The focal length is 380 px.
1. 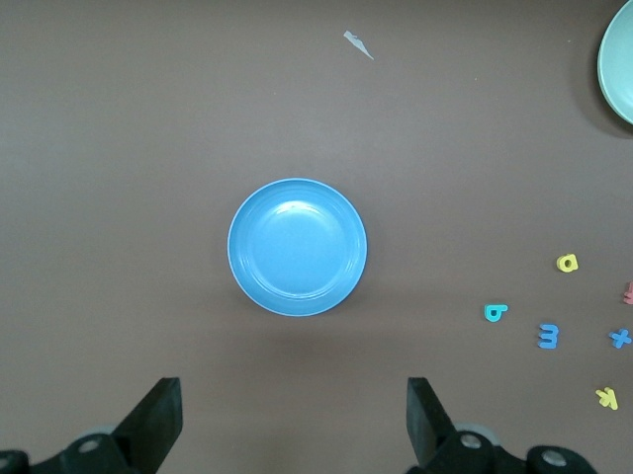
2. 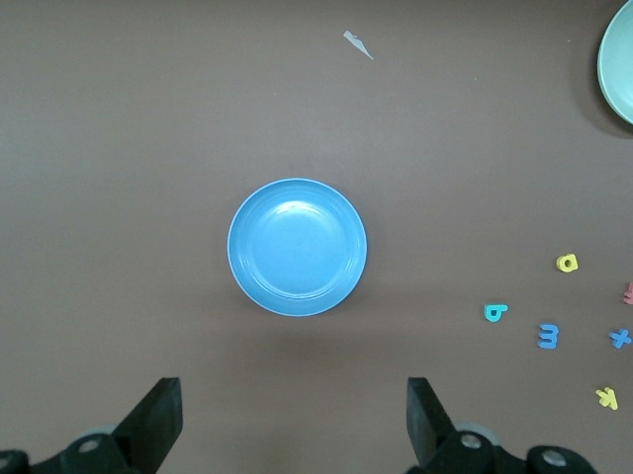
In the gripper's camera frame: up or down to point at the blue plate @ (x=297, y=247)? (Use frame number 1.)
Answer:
up
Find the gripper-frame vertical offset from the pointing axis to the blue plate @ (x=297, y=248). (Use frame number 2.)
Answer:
up 17 millimeters
